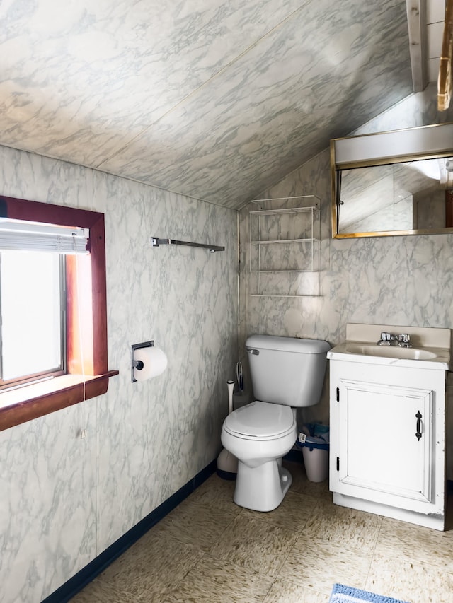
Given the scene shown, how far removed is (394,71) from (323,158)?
2.32 ft

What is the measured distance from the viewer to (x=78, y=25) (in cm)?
123

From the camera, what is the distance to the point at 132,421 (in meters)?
2.15

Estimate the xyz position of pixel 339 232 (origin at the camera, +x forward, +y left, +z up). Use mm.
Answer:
(2688, -691, 420)

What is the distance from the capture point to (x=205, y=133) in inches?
81.3

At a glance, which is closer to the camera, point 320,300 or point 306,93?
point 306,93

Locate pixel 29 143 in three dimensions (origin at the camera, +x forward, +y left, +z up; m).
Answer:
(1.56, 0.70, 0.56)

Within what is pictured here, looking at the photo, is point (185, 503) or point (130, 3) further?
point (185, 503)

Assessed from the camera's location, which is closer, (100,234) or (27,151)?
(27,151)

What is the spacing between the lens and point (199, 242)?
270 centimetres

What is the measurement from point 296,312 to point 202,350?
0.73 m

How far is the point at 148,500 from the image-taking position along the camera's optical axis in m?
2.28

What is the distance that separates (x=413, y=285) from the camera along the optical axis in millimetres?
2693

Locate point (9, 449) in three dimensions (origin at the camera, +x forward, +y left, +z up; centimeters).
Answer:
(155, 76, -52)

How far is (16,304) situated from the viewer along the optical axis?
170cm

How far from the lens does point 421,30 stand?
1.85 meters

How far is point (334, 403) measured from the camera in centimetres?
247

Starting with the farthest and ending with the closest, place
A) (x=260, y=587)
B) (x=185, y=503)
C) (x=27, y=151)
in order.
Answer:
(x=185, y=503)
(x=260, y=587)
(x=27, y=151)

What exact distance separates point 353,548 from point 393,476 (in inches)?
16.9

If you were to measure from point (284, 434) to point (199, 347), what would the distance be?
2.41 feet

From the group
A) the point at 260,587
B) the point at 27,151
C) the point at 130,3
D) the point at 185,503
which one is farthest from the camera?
the point at 185,503

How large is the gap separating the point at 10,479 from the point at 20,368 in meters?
0.41

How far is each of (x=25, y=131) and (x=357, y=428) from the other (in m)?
2.12
